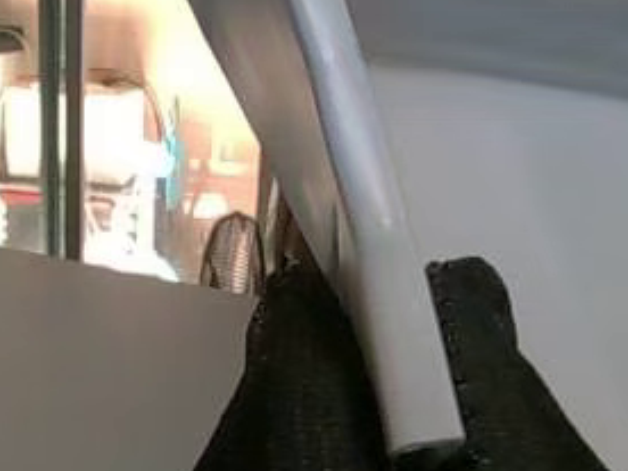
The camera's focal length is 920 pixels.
<question>How far is the spot at (x=390, y=390) from where the picture was taken?</question>
<answer>~6.8 centimeters</answer>
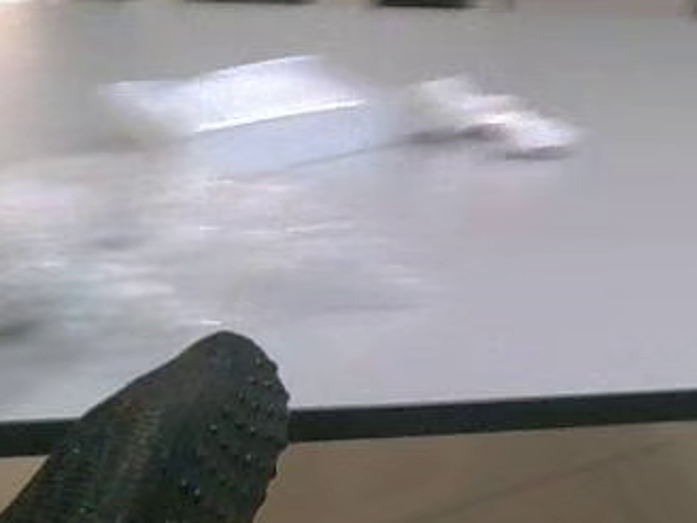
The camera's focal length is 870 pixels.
<question>How far is the spot at (x=485, y=154) from where the picture was taken?</question>
<answer>~54.7 centimeters</answer>
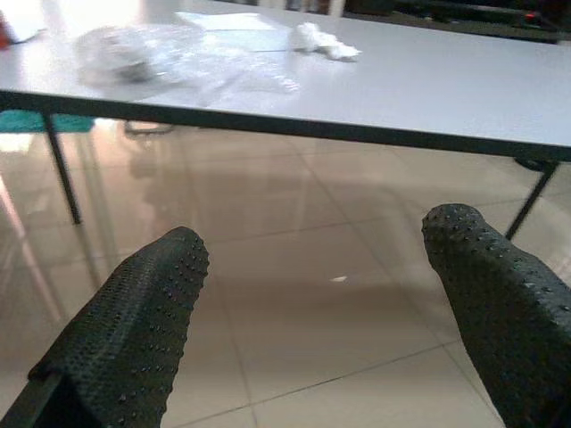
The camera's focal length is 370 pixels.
<question>How far is the spot at (x=172, y=116) from where the picture was taken?</question>
<answer>~36.0 centimeters</answer>
